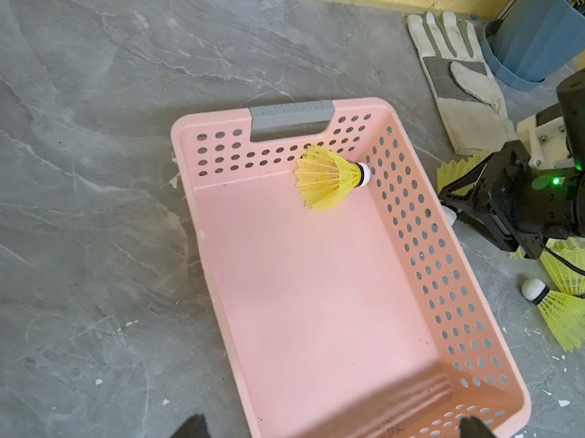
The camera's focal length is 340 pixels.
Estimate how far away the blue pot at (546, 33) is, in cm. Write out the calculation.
Physical size ≈ 11.5 cm
Edge pixels: (509, 11), (566, 63)
Size in the image = √((566 − 509)² + (63 − 11)²) = 77 px
Depth = focal length × physical size ÷ size in the image = 340 × 11.5 ÷ 77 = 50.8 cm
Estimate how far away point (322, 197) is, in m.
0.349
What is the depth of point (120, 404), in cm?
25.7
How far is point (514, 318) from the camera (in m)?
0.408
